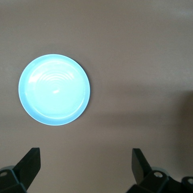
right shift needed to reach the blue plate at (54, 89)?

Nope.

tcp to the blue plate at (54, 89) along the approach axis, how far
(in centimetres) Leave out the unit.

25.9

